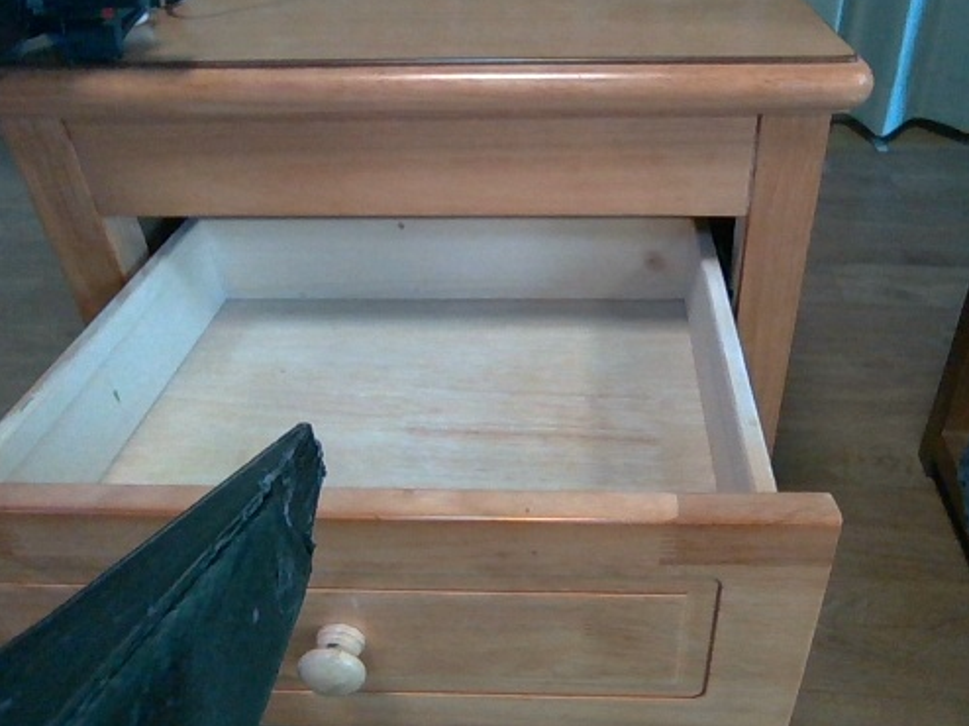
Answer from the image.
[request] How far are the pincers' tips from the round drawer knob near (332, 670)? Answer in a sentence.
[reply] The round drawer knob near (332, 670) sits 9.7 in from the gripper's fingertips.
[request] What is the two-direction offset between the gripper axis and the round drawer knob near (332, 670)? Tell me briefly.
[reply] Go 3.7 in left and 8.1 in down.
